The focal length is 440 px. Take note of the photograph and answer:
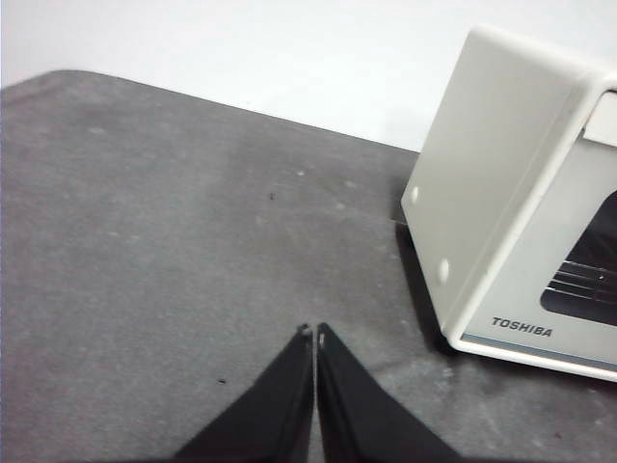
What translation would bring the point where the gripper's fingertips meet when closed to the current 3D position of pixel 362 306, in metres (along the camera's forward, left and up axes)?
(0.218, -0.035, -0.028)

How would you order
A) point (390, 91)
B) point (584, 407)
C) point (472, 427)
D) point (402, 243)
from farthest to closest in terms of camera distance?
point (390, 91)
point (402, 243)
point (584, 407)
point (472, 427)

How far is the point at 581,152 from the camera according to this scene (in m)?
0.218

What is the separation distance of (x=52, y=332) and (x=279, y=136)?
0.425 meters

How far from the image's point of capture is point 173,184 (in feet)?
1.407

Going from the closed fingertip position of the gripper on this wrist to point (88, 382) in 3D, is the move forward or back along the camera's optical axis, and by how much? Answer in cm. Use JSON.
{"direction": "forward", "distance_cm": 10.8}

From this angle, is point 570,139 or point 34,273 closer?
point 570,139

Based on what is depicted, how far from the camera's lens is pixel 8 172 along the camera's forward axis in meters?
0.376

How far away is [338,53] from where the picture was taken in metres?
0.633

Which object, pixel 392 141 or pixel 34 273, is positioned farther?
pixel 392 141

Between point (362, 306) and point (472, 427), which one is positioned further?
point (362, 306)

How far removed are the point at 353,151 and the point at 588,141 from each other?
0.437m

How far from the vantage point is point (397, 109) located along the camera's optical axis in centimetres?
67.3

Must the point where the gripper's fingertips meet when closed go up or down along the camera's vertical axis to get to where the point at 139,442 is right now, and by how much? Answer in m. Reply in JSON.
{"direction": "down", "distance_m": 0.072}

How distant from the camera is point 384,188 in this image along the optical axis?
1.806ft

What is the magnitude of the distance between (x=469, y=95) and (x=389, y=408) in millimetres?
308

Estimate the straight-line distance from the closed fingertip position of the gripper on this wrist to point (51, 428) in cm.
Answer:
16.3

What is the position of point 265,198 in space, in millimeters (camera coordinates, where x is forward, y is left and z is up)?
(453, 52, 35)

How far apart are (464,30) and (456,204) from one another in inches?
16.21

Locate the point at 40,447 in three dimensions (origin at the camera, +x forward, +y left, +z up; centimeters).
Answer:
(19.8, 12.5, -9.8)

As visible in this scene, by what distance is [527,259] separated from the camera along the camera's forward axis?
25.2 centimetres

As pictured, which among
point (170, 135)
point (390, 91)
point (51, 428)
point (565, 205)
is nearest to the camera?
point (51, 428)

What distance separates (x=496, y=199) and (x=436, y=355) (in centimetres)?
12.3

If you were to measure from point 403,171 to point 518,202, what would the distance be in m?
0.392

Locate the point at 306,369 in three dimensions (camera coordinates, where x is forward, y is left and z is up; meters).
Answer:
(0.094, 0.002, -0.030)

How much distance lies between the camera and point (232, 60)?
0.639 metres

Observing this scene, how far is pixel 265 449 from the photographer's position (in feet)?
0.222
